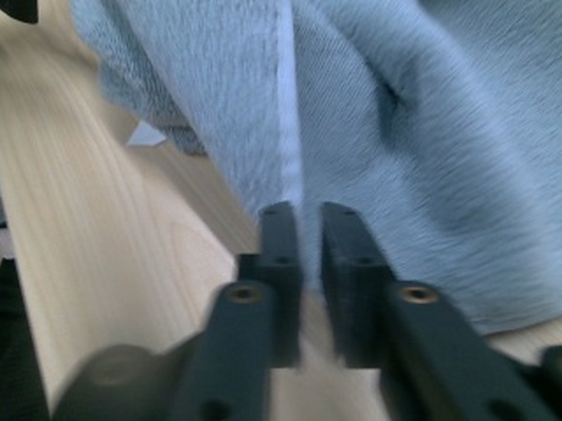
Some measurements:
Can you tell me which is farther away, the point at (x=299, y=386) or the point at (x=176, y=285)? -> The point at (x=176, y=285)
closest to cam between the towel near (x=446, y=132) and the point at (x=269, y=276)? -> The point at (x=269, y=276)
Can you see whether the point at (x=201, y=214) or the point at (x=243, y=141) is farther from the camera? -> The point at (x=201, y=214)
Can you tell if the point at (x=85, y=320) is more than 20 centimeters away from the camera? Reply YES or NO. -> NO
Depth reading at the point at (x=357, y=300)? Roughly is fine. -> 8 centimeters
